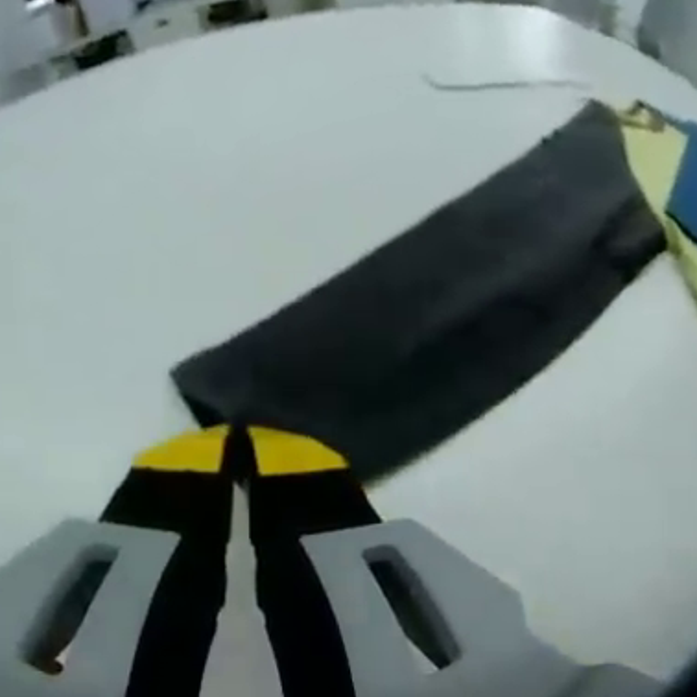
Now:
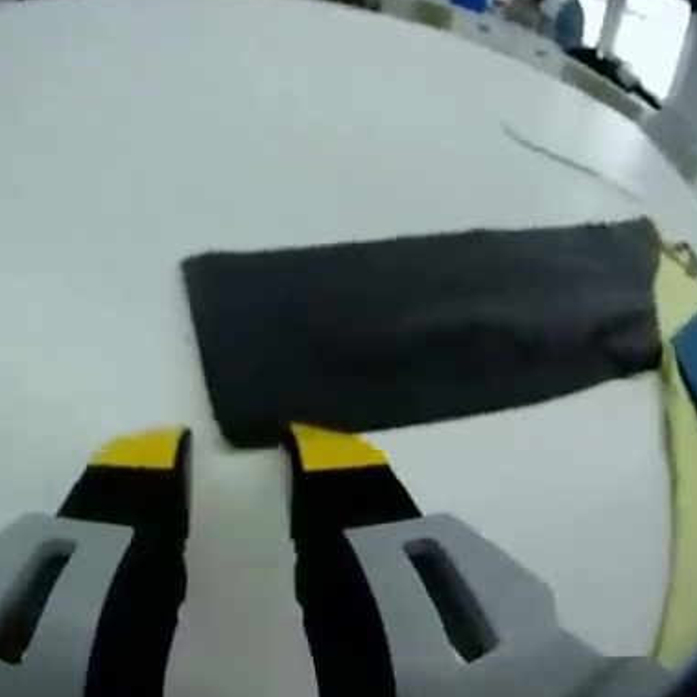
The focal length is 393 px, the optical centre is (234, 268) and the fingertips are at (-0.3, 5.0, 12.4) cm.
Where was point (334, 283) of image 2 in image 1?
[318, 336]
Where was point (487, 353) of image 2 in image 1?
[499, 328]
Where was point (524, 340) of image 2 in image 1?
[526, 299]
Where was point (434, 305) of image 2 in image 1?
[427, 310]
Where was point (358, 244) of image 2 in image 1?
[324, 286]
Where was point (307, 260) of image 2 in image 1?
[279, 326]
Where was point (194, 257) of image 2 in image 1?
[181, 364]
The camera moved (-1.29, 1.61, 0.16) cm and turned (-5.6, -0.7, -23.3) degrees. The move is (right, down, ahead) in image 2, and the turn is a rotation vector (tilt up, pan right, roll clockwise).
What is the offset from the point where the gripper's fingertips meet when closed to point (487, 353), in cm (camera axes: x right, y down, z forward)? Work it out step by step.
Same point in image 1: (499, 328)
Lens distortion: too large to triangulate
Depth ~ 15.0 cm
Right of the camera ~ 11.6 cm
Down from the camera ~ 3.9 cm
From the fingertips = (right, down, depth) - fingertips = (11.6, 3.9, 15.0) - (-0.3, 5.0, 12.4) = (11.9, -1.1, 2.6) cm
Between the fingers? no
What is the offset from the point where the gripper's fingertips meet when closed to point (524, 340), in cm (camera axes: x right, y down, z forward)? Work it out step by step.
Same point in image 1: (526, 299)
Lens distortion: too large to triangulate
Depth ~ 15.1 cm
Right of the camera ~ 14.1 cm
Down from the camera ~ 3.5 cm
From the fingertips = (right, down, depth) - fingertips = (14.1, 3.5, 15.1) - (-0.3, 5.0, 12.4) = (14.4, -1.5, 2.7) cm
Between the fingers? no
